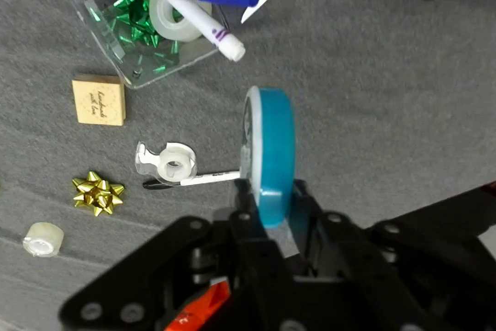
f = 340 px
[request] If the teal round roll at <279, 138> were moved slightly leftward in the frame, would it get farther from the tape roll at <42, 238> in the image?
[reply] no
[request] In 'from the camera, the teal round roll at <279, 138> is on the ___ of the wooden block at <100, 102>', which option is incorrect, right or left?
[reply] left
[request] Judging sizes from this photo as if everything were the same distance away, would you underestimate or overestimate the size of the wooden block at <100, 102> relative to the teal round roll at <279, 138>?
[reply] underestimate
[request] Towing the teal round roll at <279, 138> and the wooden block at <100, 102> away from the lens together, is the teal round roll at <279, 138> the trailing one?
[reply] yes
[request] Looking at this photo directly, which side of the picture is the wooden block at <100, 102> on, right or left?
[reply] left
